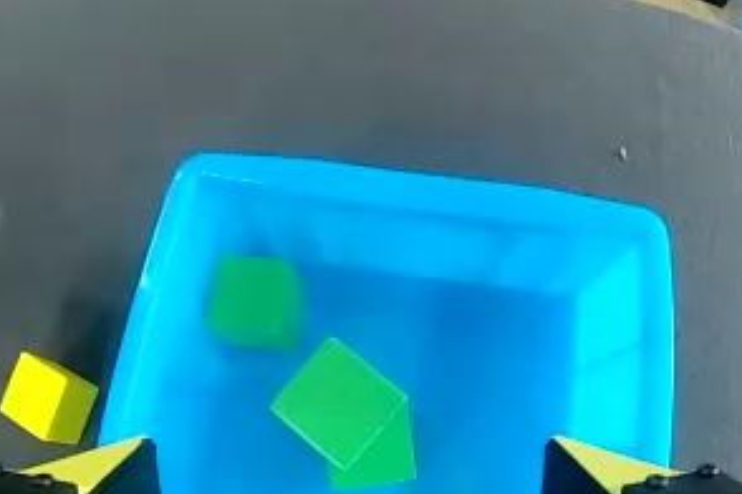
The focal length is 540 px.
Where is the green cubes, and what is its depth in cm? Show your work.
Position in the image: (336, 402)
Edge pixels: (317, 453), (397, 386)
Size in the image = √((397 − 317)² + (453 − 386)²) = 104 px
Physical size ≈ 3.0 cm
Distance = focal length × physical size ÷ size in the image = 540 × 3.0 ÷ 104 = 15.6 cm
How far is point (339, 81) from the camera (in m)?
0.27
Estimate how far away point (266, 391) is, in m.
0.21
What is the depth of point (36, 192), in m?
0.26
